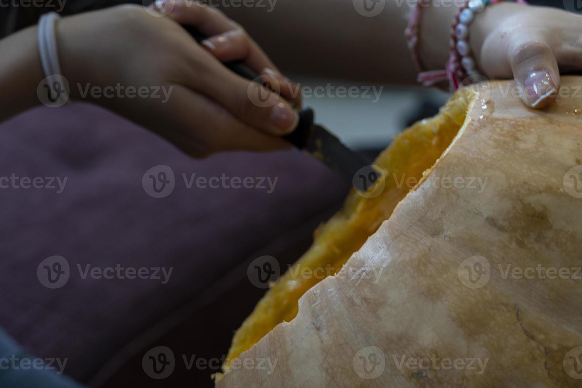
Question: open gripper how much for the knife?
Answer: ~1.9 centimeters

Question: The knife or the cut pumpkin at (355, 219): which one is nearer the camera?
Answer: The cut pumpkin

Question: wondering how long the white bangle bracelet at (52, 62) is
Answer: ~6.0 centimeters

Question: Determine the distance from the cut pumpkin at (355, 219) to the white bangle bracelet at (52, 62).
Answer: ~22.1 centimeters

